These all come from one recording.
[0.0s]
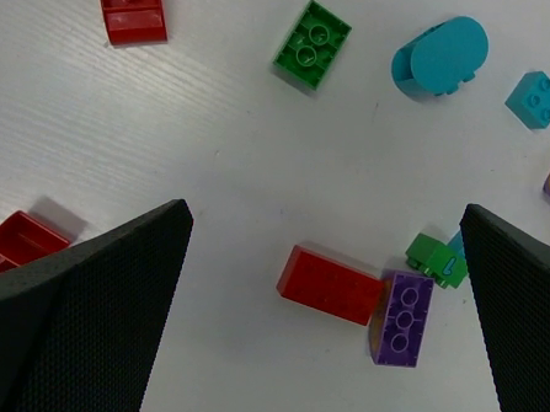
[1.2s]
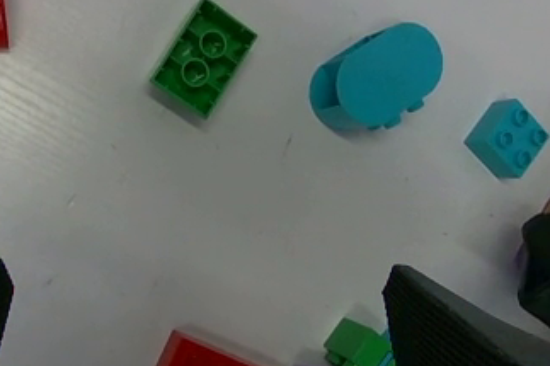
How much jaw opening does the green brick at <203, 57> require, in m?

Something like 0.032 meters.

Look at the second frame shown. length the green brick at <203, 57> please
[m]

Probably 0.049 meters.

